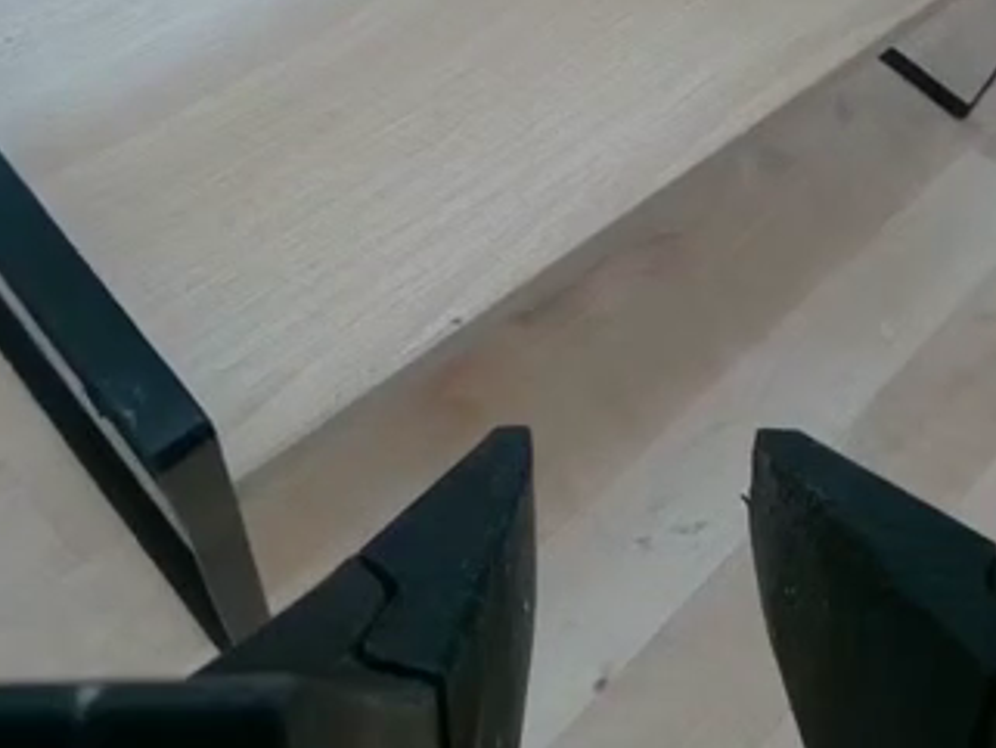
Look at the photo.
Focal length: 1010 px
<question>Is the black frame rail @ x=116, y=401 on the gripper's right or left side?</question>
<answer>left</answer>
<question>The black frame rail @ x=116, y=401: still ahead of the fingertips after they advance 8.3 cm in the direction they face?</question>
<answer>no</answer>
